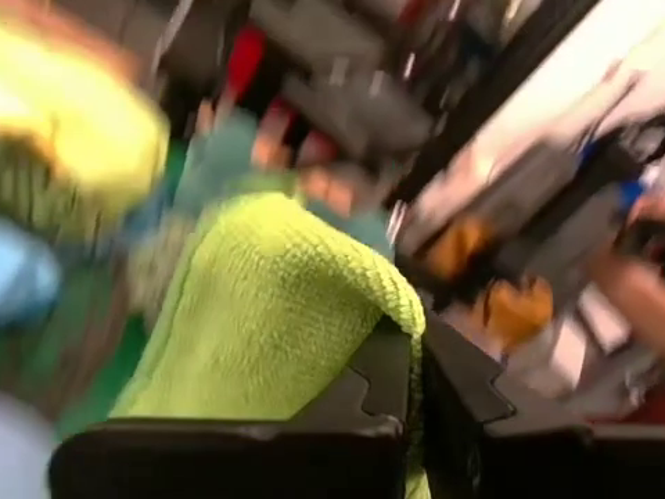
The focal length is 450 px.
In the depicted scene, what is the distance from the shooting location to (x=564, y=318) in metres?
1.320

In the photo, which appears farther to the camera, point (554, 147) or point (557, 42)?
point (554, 147)

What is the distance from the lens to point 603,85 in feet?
8.647

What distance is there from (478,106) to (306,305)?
1.971 ft

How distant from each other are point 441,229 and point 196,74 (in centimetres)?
106.3

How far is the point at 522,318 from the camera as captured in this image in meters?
1.292

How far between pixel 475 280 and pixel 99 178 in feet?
2.146

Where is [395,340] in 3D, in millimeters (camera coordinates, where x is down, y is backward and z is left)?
(17, -84, -12)

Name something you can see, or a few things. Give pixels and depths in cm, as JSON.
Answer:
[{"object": "lime green towel", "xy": [270, 300], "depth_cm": 9.7}]

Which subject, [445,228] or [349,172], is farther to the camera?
[445,228]

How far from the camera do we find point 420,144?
66.4cm

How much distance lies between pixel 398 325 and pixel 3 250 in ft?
1.225

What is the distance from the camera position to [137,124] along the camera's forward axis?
50.4cm

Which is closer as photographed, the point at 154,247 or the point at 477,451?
the point at 477,451

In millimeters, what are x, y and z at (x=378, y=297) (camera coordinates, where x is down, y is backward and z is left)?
(9, -87, -9)

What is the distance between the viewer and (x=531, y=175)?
54.71 inches

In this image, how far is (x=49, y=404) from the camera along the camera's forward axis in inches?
13.26

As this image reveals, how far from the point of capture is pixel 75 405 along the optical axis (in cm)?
35.0
